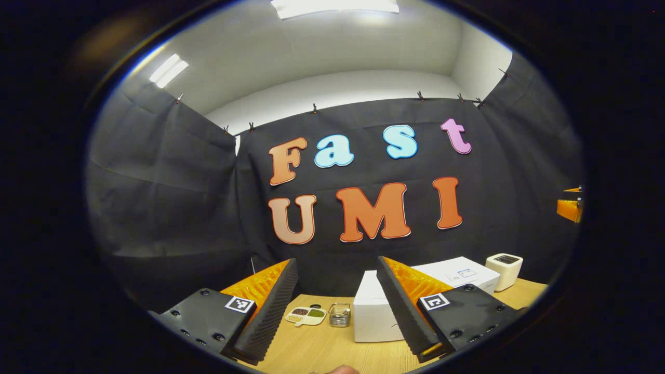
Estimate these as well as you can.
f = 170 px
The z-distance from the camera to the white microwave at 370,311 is 302 mm.
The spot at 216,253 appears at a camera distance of 666 mm.
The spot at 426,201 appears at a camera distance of 739 mm.
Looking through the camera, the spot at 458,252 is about 597 mm away.
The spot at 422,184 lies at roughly 764 mm from the camera.
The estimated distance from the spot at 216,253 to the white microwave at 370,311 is 797 mm.
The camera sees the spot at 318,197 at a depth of 874 mm.
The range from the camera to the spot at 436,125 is 816 mm.
